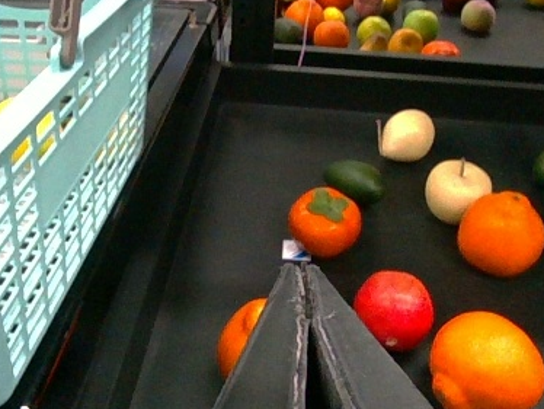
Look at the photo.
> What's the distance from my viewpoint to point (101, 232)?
It's 49.7 cm away.
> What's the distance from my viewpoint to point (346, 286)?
It's 67.7 cm away.
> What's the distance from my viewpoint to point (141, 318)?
It's 55.7 cm away.
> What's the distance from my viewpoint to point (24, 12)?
It's 53.3 cm away.
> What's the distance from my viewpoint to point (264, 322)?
It's 8.3 cm away.
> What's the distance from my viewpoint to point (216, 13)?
It's 100.7 cm away.
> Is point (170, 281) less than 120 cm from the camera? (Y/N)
Y
